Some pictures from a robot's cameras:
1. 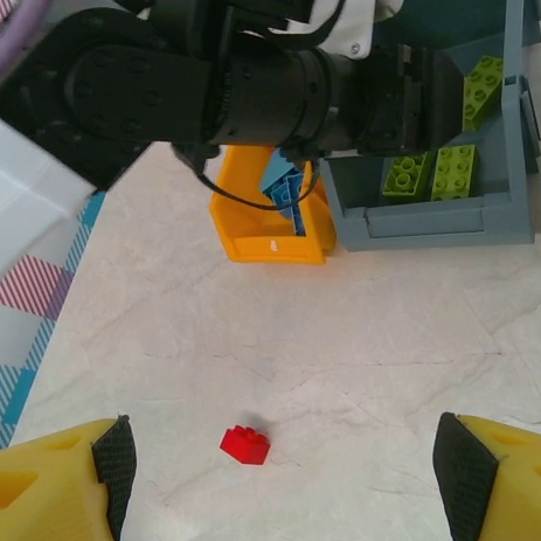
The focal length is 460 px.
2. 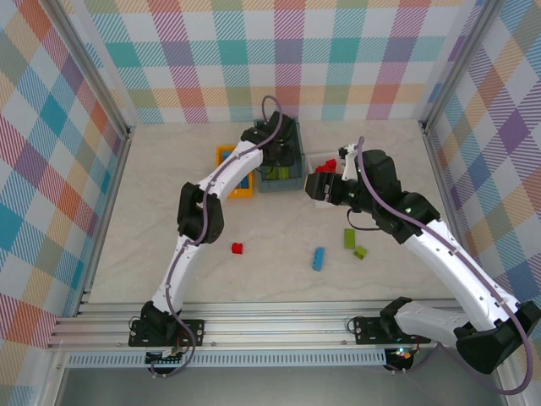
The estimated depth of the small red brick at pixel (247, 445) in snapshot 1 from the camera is 41cm.
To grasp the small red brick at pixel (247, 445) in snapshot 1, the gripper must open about 3cm.
